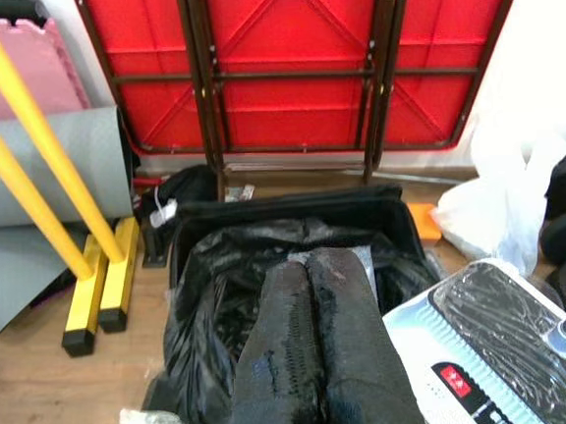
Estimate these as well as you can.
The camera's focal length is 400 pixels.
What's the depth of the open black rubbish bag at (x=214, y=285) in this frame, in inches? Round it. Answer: Somewhere near 29 inches.
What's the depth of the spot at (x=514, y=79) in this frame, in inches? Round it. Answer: Somewhere near 39 inches.
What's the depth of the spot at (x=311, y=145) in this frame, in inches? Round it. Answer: Somewhere near 42 inches.
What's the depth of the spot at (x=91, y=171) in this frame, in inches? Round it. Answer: Somewhere near 35 inches.
